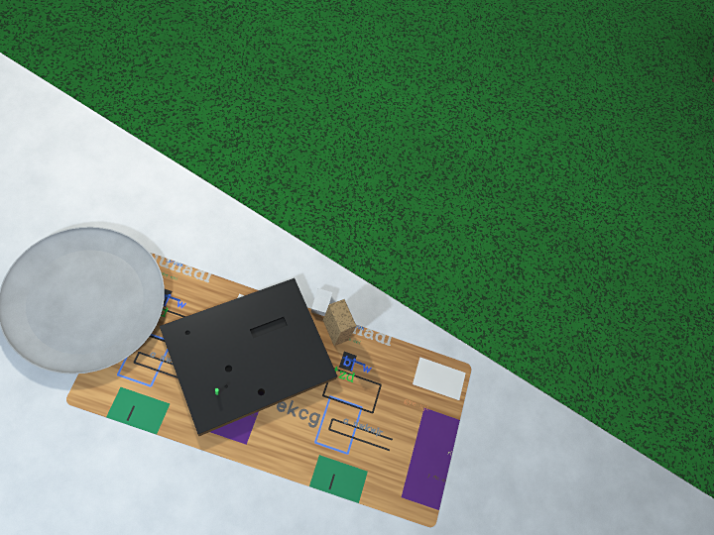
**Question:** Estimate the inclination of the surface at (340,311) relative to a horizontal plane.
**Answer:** 0 deg.

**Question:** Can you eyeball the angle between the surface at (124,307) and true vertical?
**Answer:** 90 deg.

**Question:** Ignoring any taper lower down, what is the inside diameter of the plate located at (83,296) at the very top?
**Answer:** 21 centimeters.

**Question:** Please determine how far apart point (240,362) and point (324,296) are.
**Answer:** 15 centimeters.

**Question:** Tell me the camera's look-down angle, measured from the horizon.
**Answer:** 65 deg.

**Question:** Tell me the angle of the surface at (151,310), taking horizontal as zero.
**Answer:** 22 deg.

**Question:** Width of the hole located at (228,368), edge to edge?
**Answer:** 1 centimeter.

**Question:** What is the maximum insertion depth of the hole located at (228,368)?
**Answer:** 1 centimeter.

